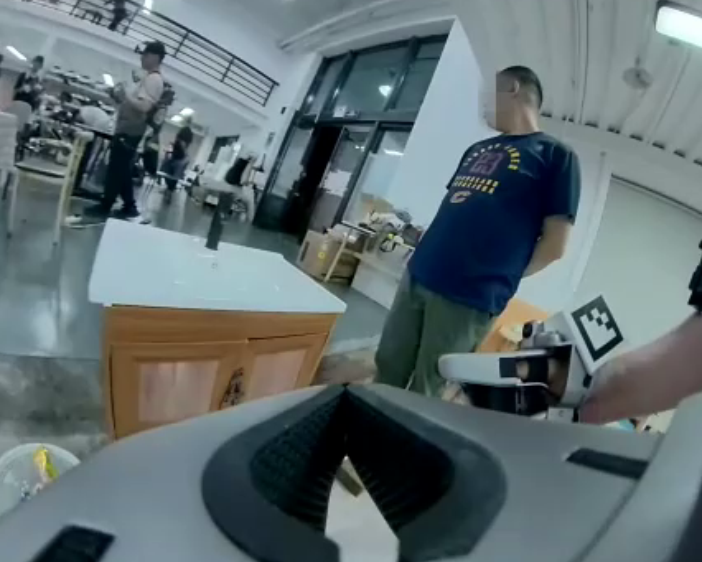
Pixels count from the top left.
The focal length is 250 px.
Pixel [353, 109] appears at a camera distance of 3.926 m.
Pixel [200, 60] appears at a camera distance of 3.580 m.
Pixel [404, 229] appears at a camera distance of 2.196 m.
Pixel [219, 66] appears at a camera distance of 3.896 m.
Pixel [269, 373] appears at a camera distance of 0.656 m.
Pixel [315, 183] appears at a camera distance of 4.278 m.
